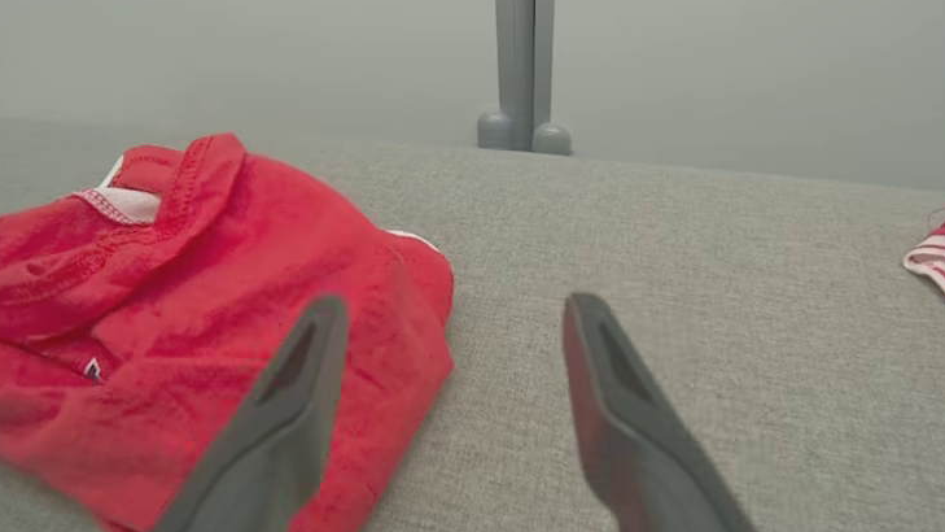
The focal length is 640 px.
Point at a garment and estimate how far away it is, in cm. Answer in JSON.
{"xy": [90, 343], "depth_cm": 19.4}
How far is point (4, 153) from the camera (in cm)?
43.9
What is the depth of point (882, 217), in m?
0.316
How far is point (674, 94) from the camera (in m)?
0.631
